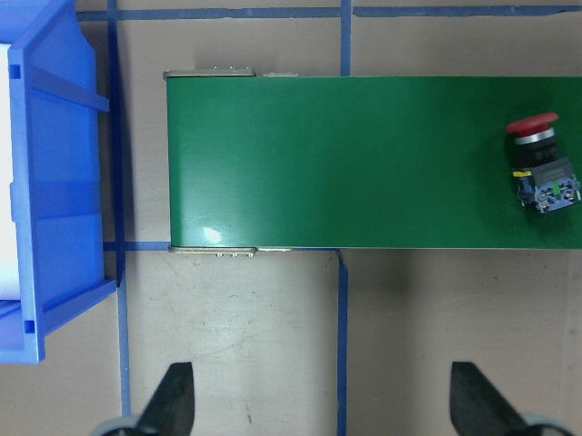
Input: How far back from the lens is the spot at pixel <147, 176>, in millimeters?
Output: Maybe 457 mm.
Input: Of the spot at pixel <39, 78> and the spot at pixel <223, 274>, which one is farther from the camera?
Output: The spot at pixel <223, 274>, it's more distant.
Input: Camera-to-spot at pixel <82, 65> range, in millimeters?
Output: It's about 414 mm away.
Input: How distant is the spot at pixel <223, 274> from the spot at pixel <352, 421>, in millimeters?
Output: About 222 mm.
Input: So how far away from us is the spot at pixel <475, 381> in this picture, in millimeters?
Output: Looks like 138 mm.
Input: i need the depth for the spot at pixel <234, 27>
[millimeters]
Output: It's 439 mm away.
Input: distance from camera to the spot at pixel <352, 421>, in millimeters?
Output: I'd estimate 480 mm.
